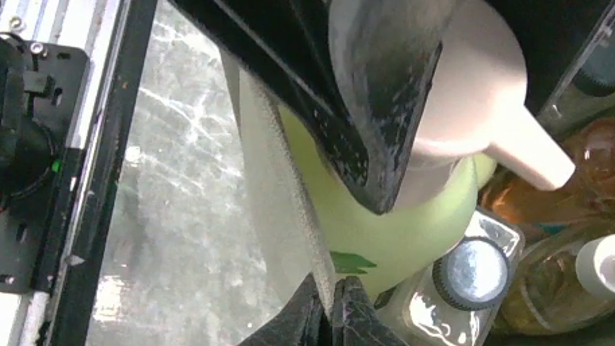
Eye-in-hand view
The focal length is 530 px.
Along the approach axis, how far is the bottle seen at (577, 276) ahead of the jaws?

6.8 centimetres

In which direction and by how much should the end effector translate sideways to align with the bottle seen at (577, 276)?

11.7 centimetres right

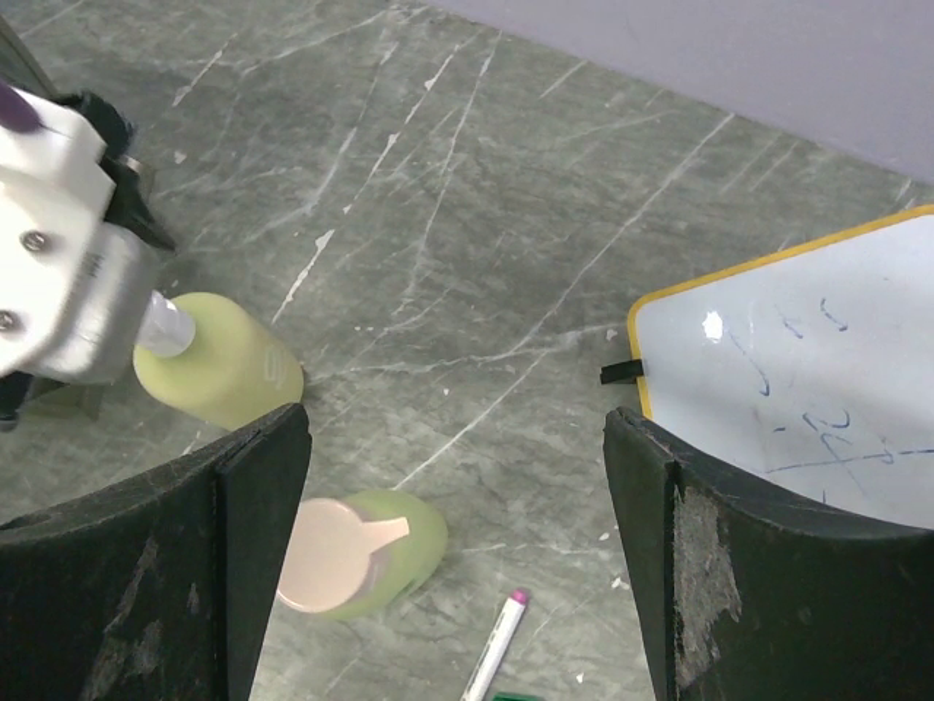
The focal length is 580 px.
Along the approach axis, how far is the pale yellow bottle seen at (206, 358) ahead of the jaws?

13.3 centimetres

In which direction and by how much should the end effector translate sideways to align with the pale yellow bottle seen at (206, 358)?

16.3 centimetres left

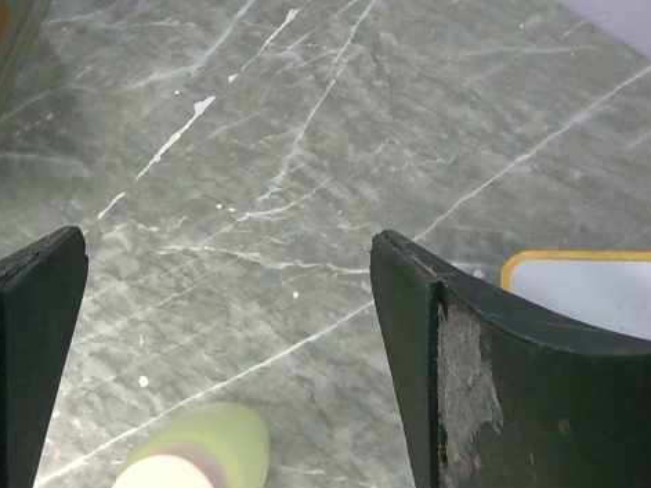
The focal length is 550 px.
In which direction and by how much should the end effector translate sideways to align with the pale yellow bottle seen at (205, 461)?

1.6 centimetres left

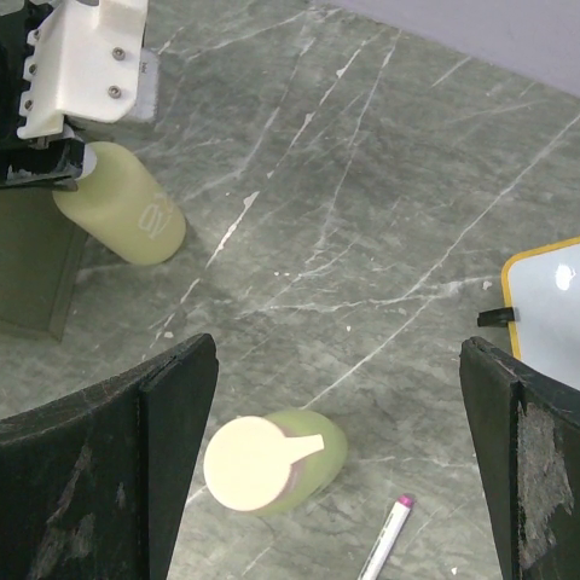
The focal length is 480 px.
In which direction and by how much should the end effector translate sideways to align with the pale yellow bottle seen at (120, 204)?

19.4 centimetres left

